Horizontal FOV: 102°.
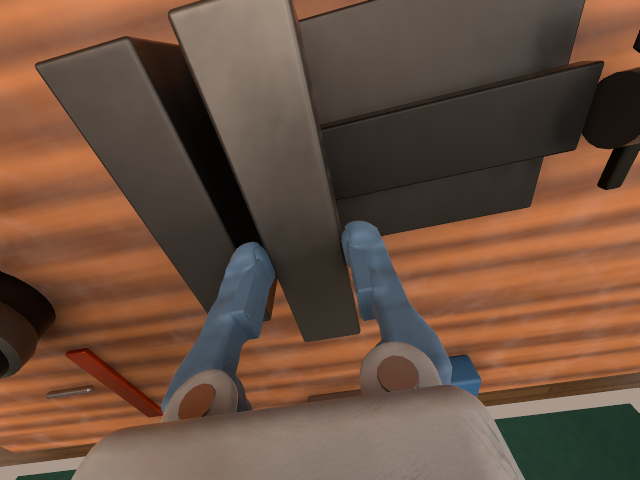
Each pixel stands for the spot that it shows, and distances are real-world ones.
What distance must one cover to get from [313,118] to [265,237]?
5.2 cm

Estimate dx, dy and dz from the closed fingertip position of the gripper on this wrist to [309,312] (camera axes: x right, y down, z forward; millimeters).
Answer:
(1, 33, 17)

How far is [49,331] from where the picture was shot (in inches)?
12.50

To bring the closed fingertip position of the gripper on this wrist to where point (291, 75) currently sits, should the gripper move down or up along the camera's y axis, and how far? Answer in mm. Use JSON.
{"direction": "up", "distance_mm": 57}

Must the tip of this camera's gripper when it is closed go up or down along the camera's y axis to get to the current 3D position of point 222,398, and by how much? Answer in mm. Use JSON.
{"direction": "down", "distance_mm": 33}

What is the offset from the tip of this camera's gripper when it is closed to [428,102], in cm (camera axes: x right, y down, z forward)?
(7.0, -8.7, 2.9)

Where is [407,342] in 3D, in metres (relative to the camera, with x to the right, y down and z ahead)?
(0.023, 0.027, 0.068)

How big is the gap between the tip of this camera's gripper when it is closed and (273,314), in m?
0.212

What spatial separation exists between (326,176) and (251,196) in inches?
1.20

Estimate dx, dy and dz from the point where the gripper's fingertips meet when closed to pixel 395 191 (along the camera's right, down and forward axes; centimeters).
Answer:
(6.7, -4.5, 8.4)

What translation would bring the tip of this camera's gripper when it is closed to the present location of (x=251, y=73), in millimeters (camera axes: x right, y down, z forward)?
(-15, -57, -44)

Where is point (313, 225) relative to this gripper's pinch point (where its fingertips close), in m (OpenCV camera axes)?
(0.003, -0.012, -0.013)

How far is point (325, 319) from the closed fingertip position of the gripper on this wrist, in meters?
0.045

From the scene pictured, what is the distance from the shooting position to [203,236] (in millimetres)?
138

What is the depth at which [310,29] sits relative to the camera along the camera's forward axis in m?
0.149

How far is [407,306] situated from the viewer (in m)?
0.077

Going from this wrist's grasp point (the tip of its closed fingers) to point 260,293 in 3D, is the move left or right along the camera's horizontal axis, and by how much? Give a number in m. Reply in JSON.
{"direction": "left", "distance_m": 0.018}

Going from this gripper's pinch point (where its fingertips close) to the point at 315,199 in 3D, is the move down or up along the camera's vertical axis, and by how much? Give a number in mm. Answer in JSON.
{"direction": "up", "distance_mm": 22}

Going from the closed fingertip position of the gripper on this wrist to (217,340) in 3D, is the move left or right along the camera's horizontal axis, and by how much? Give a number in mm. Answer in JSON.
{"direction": "left", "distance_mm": 26}

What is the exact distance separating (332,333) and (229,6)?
147 mm
